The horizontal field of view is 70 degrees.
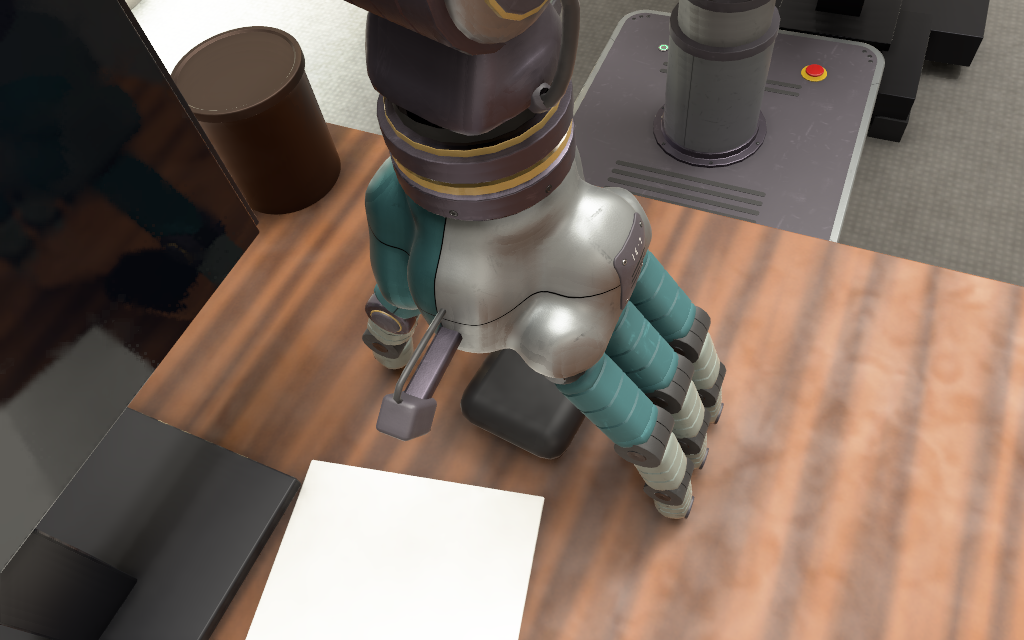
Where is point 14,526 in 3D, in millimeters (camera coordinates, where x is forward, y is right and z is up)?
(379, -256, -106)

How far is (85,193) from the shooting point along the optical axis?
14.27 inches

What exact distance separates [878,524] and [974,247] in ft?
4.099

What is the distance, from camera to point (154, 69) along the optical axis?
37.9 centimetres

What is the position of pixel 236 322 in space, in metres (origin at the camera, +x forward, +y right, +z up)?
(0.640, -0.240, -0.002)

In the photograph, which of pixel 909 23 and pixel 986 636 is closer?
pixel 986 636

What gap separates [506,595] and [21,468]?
0.290 m

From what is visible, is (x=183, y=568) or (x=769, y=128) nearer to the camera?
(x=183, y=568)

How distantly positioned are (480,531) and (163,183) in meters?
0.300

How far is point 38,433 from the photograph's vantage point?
0.376 meters

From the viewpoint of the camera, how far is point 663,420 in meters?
0.420

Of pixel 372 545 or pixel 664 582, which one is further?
pixel 372 545

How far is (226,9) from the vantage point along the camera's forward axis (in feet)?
7.446

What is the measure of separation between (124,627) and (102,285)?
25.3cm

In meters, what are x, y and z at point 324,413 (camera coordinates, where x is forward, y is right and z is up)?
(0.580, -0.148, -0.074)

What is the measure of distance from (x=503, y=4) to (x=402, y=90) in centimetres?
6.7

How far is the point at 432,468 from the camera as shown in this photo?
54.4 centimetres

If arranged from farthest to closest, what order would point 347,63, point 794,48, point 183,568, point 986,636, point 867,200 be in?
point 347,63
point 867,200
point 794,48
point 183,568
point 986,636

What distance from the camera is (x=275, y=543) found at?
52.7cm

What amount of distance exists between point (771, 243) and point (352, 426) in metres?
0.377

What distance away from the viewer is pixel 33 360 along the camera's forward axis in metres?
0.362

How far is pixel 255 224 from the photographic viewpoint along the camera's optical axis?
48.5 centimetres

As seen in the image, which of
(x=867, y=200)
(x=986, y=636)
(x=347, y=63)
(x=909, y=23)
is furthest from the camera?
(x=347, y=63)
